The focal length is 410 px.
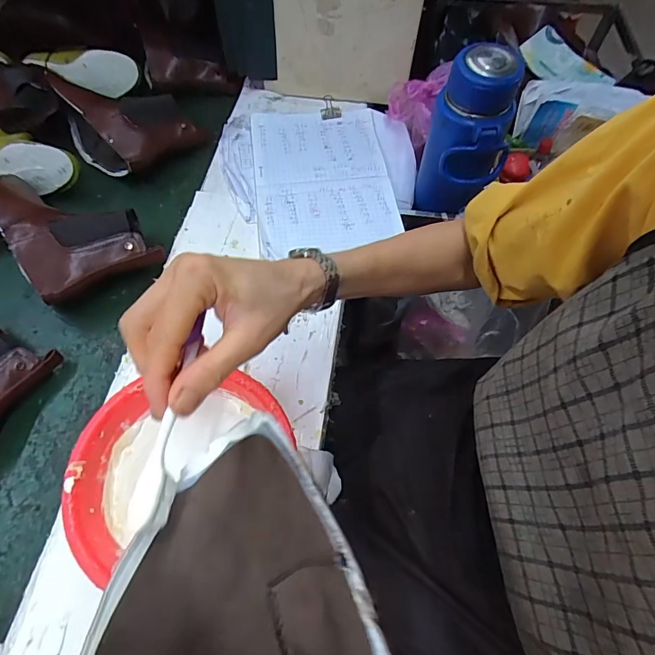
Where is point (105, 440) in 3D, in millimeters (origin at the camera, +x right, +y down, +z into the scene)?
(-205, 103, 374)

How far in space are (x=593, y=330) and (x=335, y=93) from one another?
645 millimetres

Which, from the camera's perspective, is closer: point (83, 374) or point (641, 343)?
point (641, 343)

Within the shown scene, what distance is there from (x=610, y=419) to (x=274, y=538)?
18.9cm

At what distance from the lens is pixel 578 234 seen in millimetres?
274

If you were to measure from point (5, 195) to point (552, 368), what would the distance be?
2.171 ft

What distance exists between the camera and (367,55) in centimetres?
63.9

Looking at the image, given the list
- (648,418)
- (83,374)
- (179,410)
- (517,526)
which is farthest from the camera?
(83,374)

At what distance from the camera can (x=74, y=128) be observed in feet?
2.255

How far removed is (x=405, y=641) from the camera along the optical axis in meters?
0.409

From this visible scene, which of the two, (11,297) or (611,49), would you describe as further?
(611,49)

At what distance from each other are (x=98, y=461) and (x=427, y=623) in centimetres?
35.0

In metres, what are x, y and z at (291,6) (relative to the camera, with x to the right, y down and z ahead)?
(-0.056, -0.483, 0.592)

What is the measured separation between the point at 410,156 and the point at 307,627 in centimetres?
67.1

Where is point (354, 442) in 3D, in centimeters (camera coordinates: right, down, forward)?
(3.2, 14.2, 51.1)

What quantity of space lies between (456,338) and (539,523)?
1.562ft

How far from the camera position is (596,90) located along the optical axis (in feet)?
2.200

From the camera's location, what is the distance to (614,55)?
0.976 m

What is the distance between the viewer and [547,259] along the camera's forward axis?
0.302 meters

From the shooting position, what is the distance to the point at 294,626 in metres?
0.202

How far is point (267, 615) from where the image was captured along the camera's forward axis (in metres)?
0.211

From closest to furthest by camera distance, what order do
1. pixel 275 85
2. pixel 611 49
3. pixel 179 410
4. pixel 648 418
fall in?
pixel 648 418, pixel 179 410, pixel 275 85, pixel 611 49
